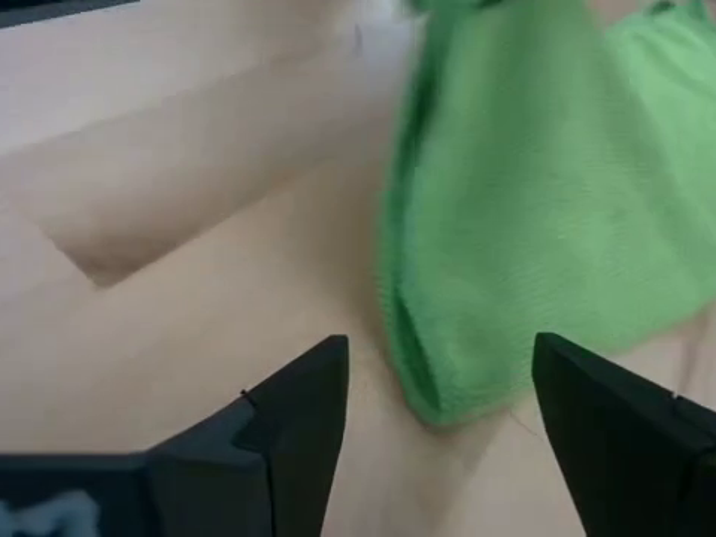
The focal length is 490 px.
Distance from camera to the point at column 469, row 261 minus distance to the point at column 530, row 504: what is it? Round it.
Answer: Depth-wise, the point at column 469, row 261 exceeds the point at column 530, row 504 by 0.03 m.
Tell me the distance from the viewpoint to the point at column 364, row 75. Round it.
Answer: The point at column 364, row 75 has a depth from the camera of 0.20 m.
Out of the point at column 345, row 322 and the point at column 273, row 481, which is closer in?
Answer: The nearer to the camera, of the point at column 345, row 322 and the point at column 273, row 481, is the point at column 273, row 481.
